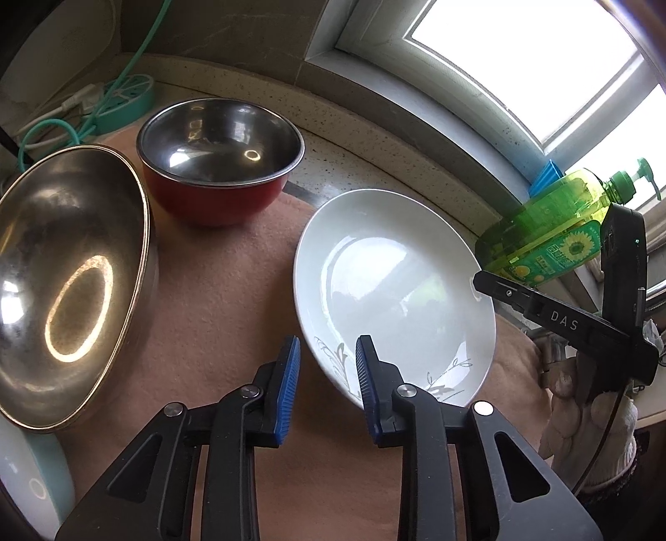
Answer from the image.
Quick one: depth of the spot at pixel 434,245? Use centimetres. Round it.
21 cm
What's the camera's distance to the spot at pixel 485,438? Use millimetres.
48 mm
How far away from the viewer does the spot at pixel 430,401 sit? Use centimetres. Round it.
7 cm
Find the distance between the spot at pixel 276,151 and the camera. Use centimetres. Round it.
16 cm
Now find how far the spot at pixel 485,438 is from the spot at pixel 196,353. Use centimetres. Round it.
14 cm
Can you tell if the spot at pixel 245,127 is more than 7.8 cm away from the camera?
yes
